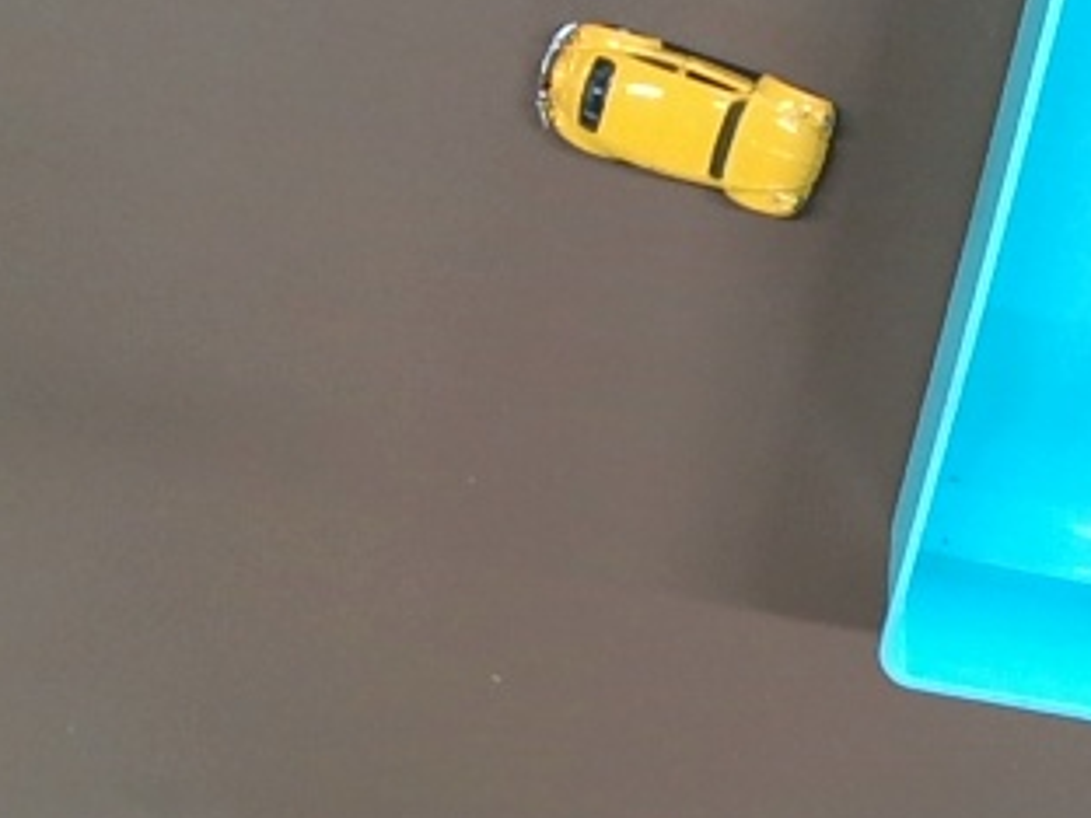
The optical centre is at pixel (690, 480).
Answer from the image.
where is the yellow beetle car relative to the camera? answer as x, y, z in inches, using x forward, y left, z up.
(19.3, 0.7, 5.4)

